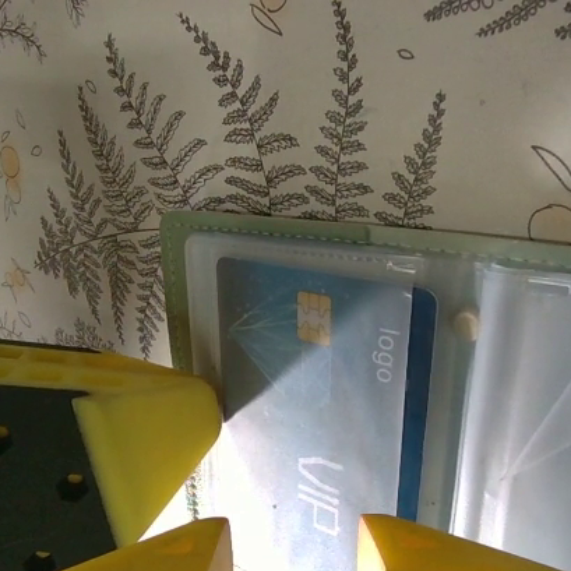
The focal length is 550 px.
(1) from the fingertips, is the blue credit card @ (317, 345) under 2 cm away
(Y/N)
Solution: N
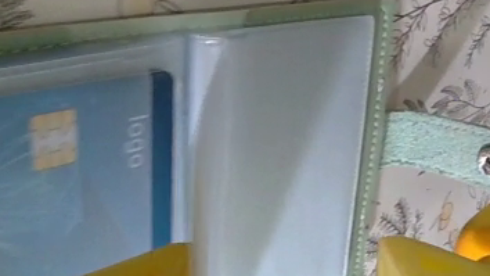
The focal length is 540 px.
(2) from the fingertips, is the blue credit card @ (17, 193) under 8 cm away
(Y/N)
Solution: Y
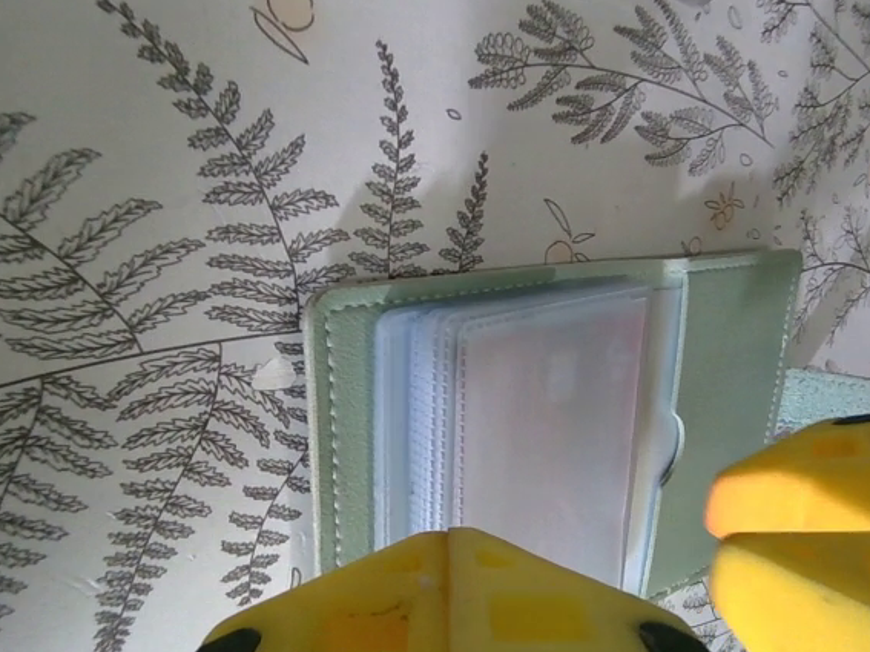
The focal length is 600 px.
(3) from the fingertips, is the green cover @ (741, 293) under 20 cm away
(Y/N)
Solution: Y
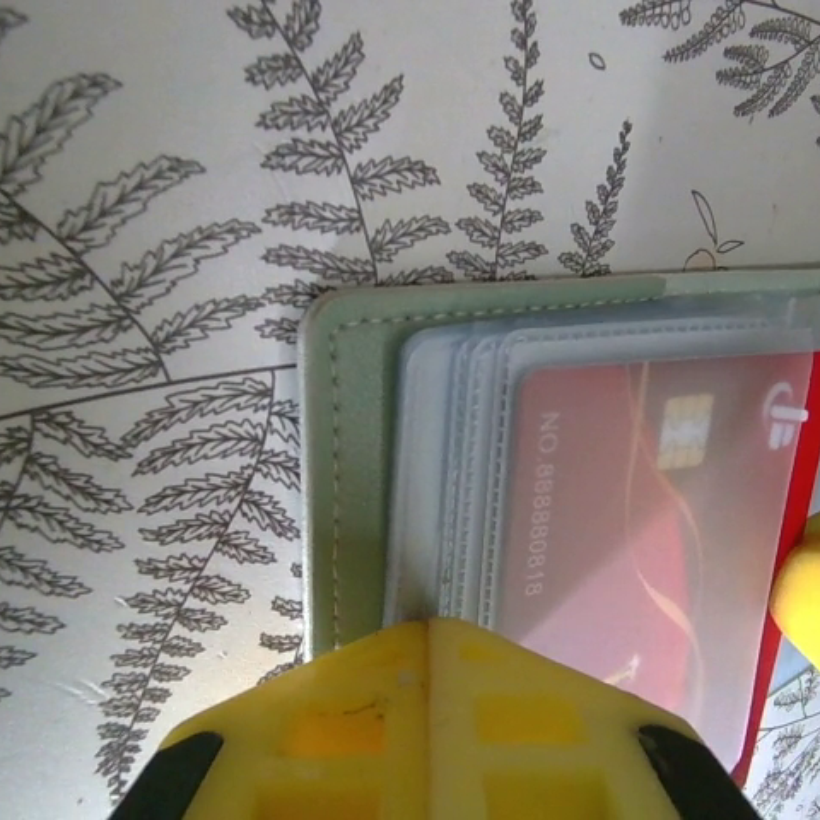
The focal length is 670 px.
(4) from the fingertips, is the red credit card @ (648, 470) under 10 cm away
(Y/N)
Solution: Y
